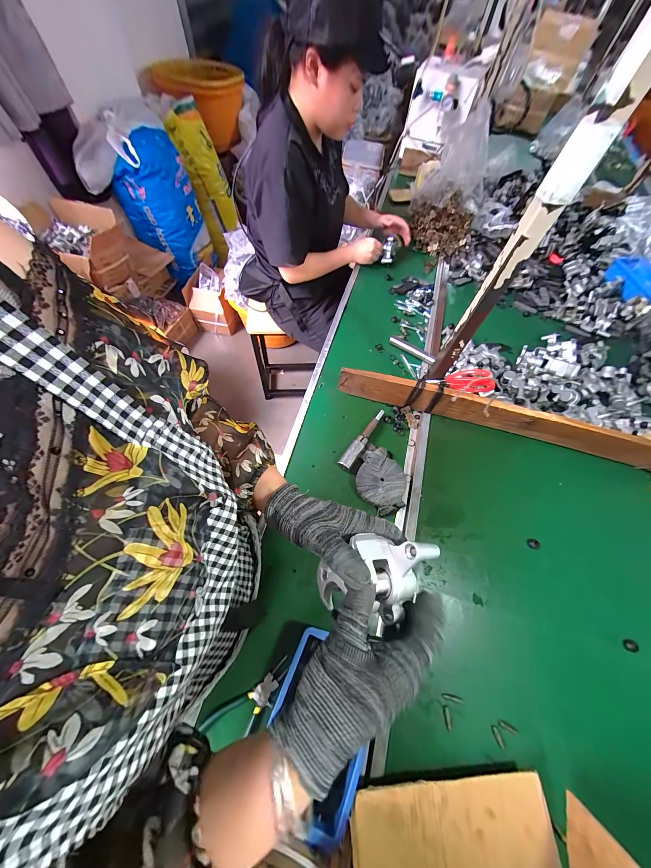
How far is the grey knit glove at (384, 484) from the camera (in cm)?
60.3
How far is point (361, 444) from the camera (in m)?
0.628
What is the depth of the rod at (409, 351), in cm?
77.4
